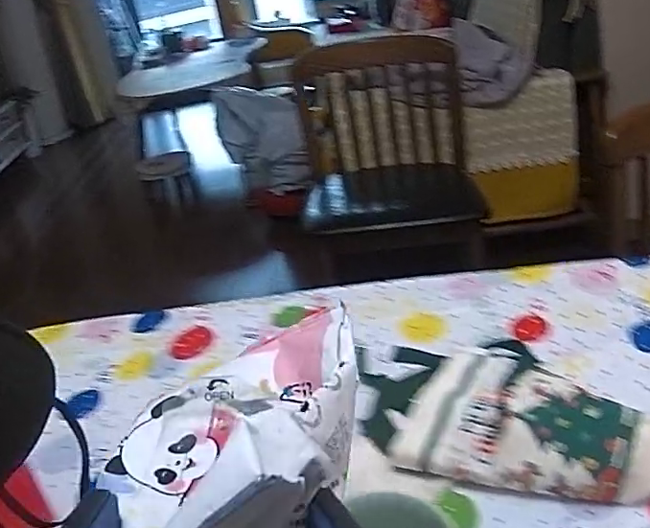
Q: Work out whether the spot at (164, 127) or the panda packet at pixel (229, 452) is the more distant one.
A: the spot at (164, 127)
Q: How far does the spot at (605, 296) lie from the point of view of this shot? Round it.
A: 0.6 m
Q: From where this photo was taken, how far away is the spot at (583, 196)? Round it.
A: 2.1 m
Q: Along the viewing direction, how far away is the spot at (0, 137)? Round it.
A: 3.9 m
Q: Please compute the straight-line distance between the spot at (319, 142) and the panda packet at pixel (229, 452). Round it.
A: 1.8 m
